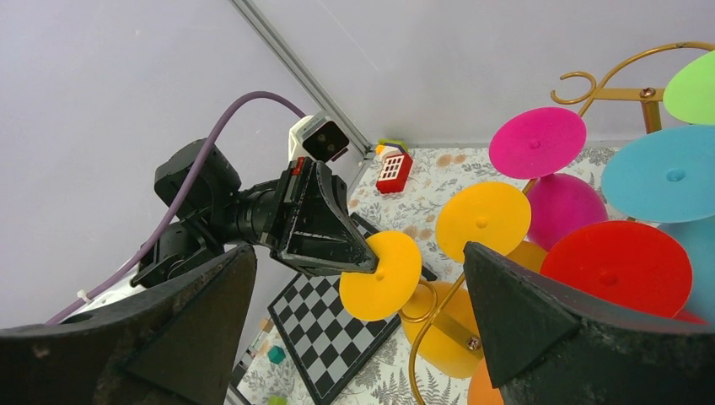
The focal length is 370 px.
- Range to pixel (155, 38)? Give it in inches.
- Roughly 28 in from the viewpoint.
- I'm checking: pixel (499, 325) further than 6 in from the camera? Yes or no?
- No
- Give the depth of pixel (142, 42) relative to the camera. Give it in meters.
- The depth is 0.71 m.
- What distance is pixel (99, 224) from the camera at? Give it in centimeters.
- I'd say 70 cm.
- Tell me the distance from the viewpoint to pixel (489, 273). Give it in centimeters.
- About 12 cm.
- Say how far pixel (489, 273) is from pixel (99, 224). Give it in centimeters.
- It's about 79 cm.
